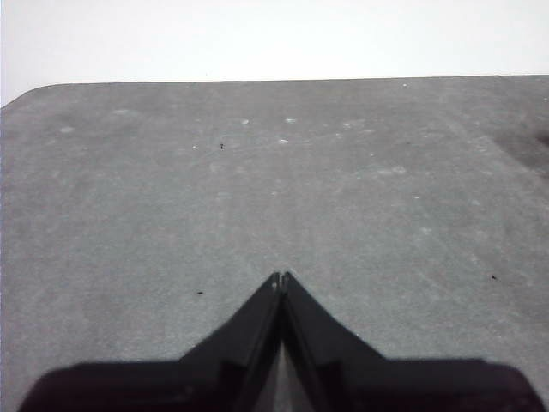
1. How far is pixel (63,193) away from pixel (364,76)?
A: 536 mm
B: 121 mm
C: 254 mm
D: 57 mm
A: 536 mm
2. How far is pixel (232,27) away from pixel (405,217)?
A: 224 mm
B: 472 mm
B: 472 mm
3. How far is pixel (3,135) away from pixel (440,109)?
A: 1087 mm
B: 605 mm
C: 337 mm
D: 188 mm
B: 605 mm
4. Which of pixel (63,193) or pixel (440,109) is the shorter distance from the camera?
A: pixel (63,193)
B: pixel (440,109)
A: pixel (63,193)
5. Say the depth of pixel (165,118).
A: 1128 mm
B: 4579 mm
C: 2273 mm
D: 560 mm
D: 560 mm
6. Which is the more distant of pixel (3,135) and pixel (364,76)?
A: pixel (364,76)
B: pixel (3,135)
A: pixel (364,76)
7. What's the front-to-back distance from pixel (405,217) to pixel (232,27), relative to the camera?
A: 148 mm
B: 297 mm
B: 297 mm
